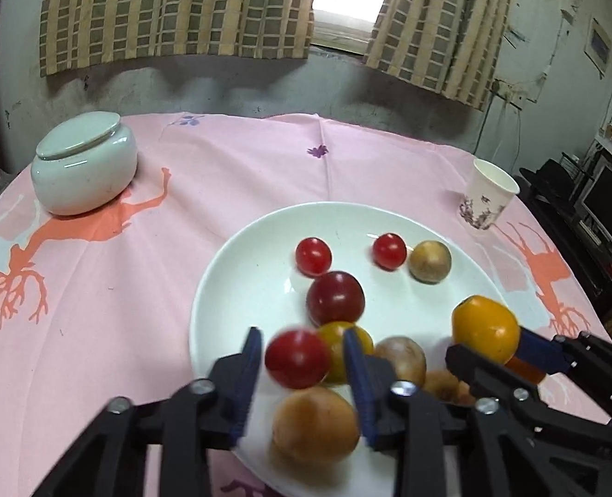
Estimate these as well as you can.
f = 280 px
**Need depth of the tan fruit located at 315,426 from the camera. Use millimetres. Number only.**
115

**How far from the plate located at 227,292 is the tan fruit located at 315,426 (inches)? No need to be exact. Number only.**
4

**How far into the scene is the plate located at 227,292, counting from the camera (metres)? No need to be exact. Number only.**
0.19

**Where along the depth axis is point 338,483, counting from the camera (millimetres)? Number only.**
113

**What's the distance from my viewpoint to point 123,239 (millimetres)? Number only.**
220

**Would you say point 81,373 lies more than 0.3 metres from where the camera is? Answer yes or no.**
No

